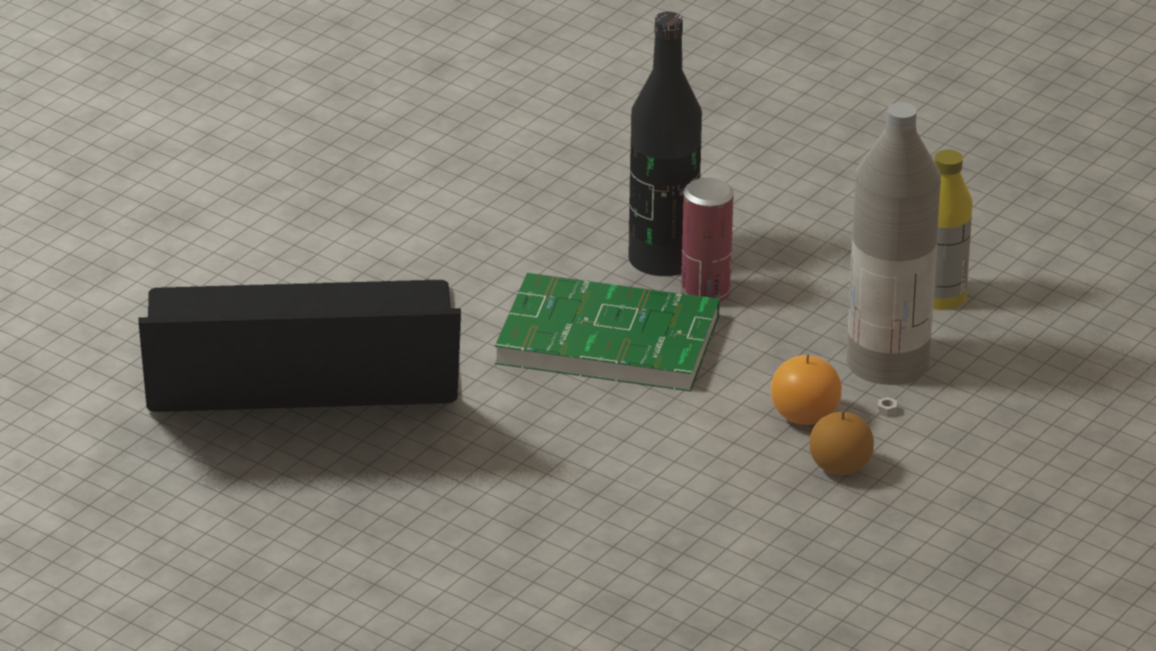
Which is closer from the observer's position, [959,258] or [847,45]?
[959,258]

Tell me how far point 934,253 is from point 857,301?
0.096 m

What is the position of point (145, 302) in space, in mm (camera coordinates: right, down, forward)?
(-464, -24, 5097)

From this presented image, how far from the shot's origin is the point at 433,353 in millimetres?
4840

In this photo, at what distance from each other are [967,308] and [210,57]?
3.241 feet

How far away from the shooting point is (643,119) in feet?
16.576

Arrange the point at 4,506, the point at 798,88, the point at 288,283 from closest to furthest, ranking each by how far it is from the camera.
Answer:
the point at 4,506 → the point at 288,283 → the point at 798,88

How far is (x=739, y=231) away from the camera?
5225mm

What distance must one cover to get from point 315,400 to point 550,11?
0.859 metres

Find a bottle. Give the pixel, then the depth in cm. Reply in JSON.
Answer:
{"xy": [662, 154], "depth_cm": 506.3}

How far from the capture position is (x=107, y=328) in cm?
505.6

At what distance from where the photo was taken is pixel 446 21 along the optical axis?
5.595m

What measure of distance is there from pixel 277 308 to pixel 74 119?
0.473 meters

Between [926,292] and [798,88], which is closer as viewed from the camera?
[926,292]

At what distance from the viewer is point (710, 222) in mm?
5039

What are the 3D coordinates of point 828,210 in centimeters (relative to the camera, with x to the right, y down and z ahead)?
(27.8, -12.8, 526.3)

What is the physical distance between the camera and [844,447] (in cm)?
480.9

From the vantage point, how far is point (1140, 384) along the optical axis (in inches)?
196.38
